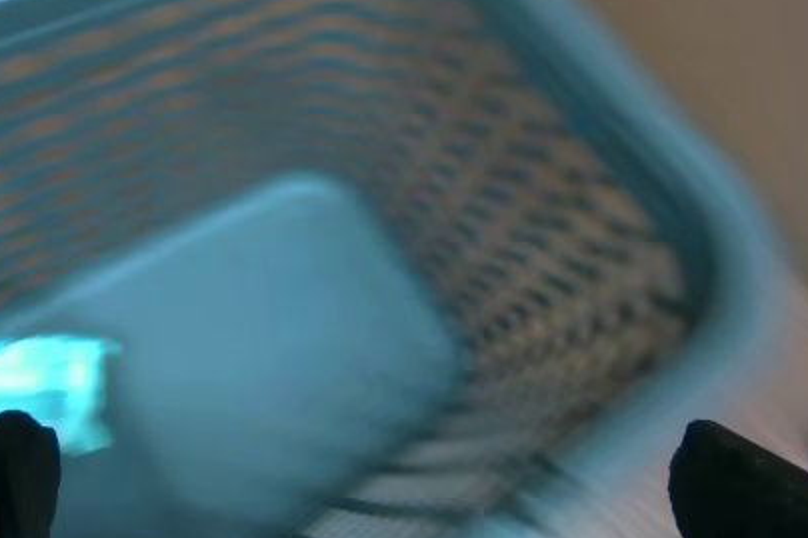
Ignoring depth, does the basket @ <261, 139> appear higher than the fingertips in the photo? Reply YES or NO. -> YES
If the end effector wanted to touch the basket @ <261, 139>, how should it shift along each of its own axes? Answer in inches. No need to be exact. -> 3 in left, then 3 in down, then 14 in forward
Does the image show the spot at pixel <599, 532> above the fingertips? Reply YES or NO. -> NO
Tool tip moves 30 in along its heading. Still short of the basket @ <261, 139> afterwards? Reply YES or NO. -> NO
